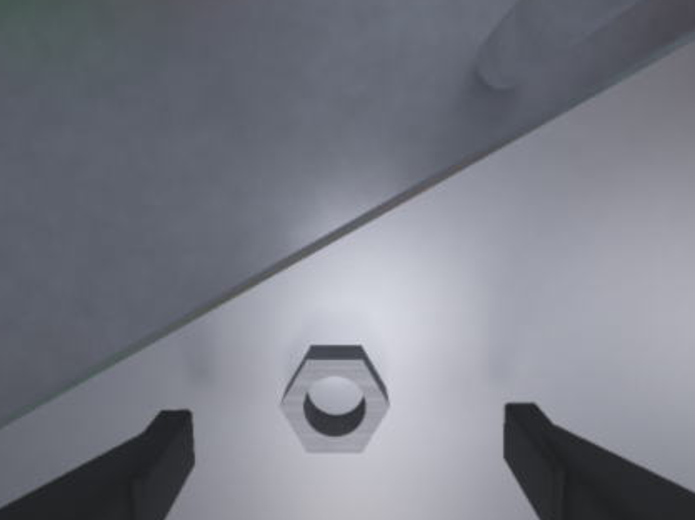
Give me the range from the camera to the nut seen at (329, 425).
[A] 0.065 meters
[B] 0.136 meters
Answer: B
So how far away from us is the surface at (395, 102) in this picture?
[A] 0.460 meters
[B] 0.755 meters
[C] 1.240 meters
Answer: B
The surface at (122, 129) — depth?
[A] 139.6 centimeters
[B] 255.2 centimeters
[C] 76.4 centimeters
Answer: C
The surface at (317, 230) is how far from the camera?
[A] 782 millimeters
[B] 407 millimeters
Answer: A
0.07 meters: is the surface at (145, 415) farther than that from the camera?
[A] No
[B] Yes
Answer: B
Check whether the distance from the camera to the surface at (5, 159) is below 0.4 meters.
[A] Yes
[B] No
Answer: B
